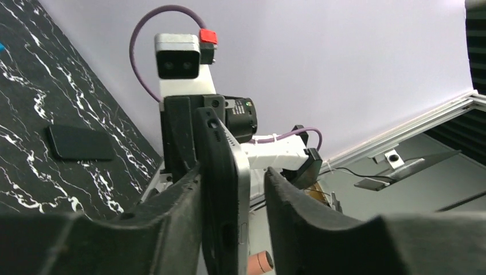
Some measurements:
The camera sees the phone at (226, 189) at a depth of 5 in.
